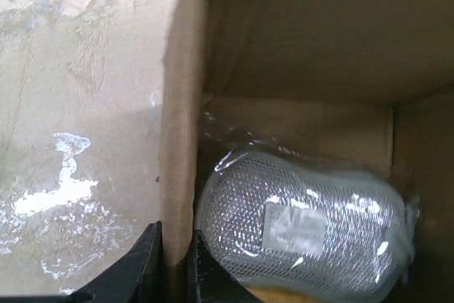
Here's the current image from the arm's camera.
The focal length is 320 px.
In image terms, the vertical direction the box at x=336, y=69 must move to reach the label is down.
With the camera unmoved, the horizontal direction the box at x=336, y=69 must move in to be centred is left.
